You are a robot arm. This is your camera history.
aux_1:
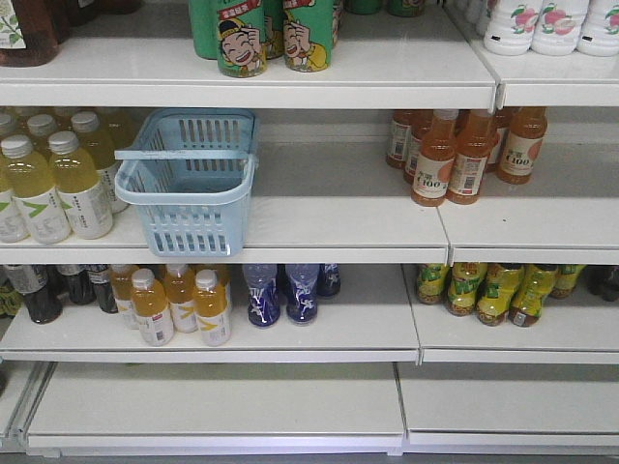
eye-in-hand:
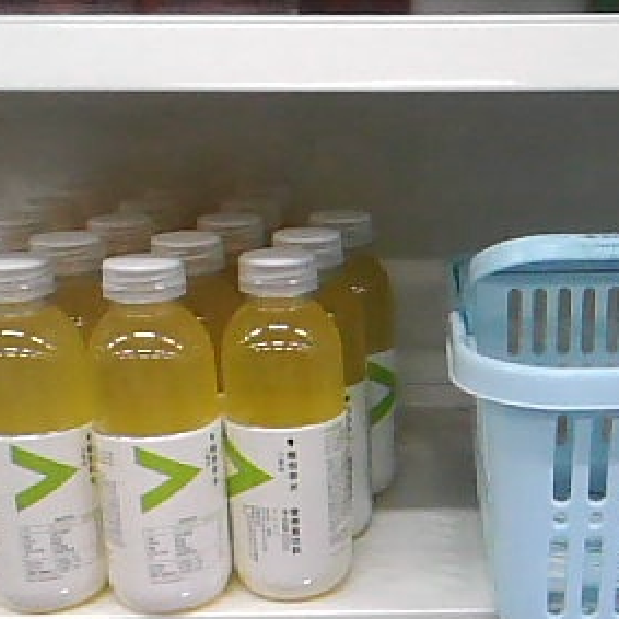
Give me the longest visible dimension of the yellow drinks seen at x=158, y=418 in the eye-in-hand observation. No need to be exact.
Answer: 19 cm
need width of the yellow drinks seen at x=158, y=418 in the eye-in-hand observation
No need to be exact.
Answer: 6 cm
